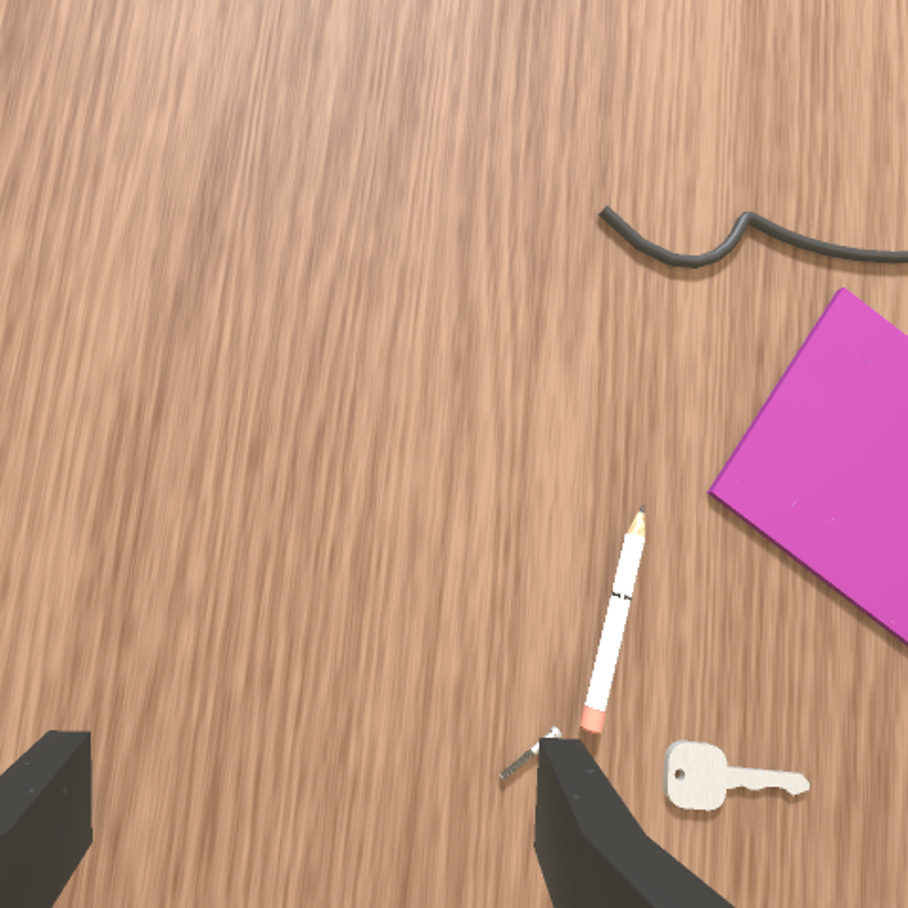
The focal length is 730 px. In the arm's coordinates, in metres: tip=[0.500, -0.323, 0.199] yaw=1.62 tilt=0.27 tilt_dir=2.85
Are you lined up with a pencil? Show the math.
Pencil: pixel (613, 627)
Going straight down, the gripper lands at: (311, 685)
Gap right in the image ~ 0.109 m
Gap up in the image ~ 0.023 m
Image right, in the arm's axes = (cos(yaw), sin(yaw)) = (cos(1.62), sin(1.62)) = (-0.049, 0.999)
Image up, in the arm's axes = (-sin(yaw), cos(yaw)) = (-0.999, -0.049)
Move = gap right * image right + gap up * image up = 0.109 * (-0.049, 0.999) + 0.023 * (-0.999, -0.049) = (-0.028, 0.108) m
New position = tip + move = (0.500, -0.323) + (-0.028, 0.108) = (0.472, -0.215) m
Length of the move = sqrt((-0.028)**2 + 0.108**2) = 0.112 m
Lined up (within 0.02 m)? 0.112 >= 0.02, so no
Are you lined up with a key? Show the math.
Key: pixel (715, 776)
Going straight down, the gripper lands at: (311, 685)
Gap right in the image ~ 0.150 m
Gap up in the image ~ -0.031 m
Image right, in the arm's axes = (cos(yaw), sin(yaw)) = (cos(1.62), sin(1.62)) = (-0.049, 0.999)
Image up, in the arm's axes = (-sin(yaw), cos(yaw)) = (-0.999, -0.049)
Move = gap right * image right + gap up * image up = 0.150 * (-0.049, 0.999) + (-0.031) * (-0.999, -0.049) = (0.024, 0.151) m
New position = tip + move = (0.500, -0.323) + (0.024, 0.151) = (0.524, -0.172) m
Length of the move = sqrt(0.024**2 + 0.151**2) = 0.153 m
Lined up (within 0.02 m)? 0.153 >= 0.02, so no
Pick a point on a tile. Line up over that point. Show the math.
Tile: pixel (874, 471)
Going straight down, the gripper lands at: (311, 685)
Gap right in the image ~ 0.222 m
Gap up in the image ~ 0.085 m
Image right, in the arm's axes = (cos(yaw), sin(yaw)) = (cos(1.62), sin(1.62)) = (-0.049, 0.999)
Image up, in the arm's axes = (-sin(yaw), cos(yaw)) = (-0.999, -0.049)
Move = gap right * image right + gap up * image up = 0.222 * (-0.049, 0.999) + 0.085 * (-0.999, -0.049) = (-0.096, 0.218) m
New position = tip + move = (0.500, -0.323) + (-0.096, 0.218) = (0.404, -0.105) m
Length of the move = sqrt((-0.096)**2 + 0.218**2) = 0.238 m
Lined up before the move (within 0.02 m)? 0.238 >= 0.02, so no
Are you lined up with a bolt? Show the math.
Bolt: pixel (528, 753)
Going straight down, the gripper lands at: (311, 685)
Gap right in the image ~ 0.079 m
Gap up in the image ~ -0.023 m
Image right, in the arm's axes = (cos(yaw), sin(yaw)) = (cos(1.62), sin(1.62)) = (-0.049, 0.999)
Image up, in the arm's axes = (-sin(yaw), cos(yaw)) = (-0.999, -0.049)
Move = gap right * image right + gap up * image up = 0.079 * (-0.049, 0.999) + (-0.023) * (-0.999, -0.049) = (0.019, 0.080) m
New position = tip + move = (0.500, -0.323) + (0.019, 0.080) = (0.519, -0.243) m
Length of the move = sqrt(0.019**2 + 0.080**2) = 0.082 m
Lined up (within 0.02 m)? 0.082 >= 0.02, so no
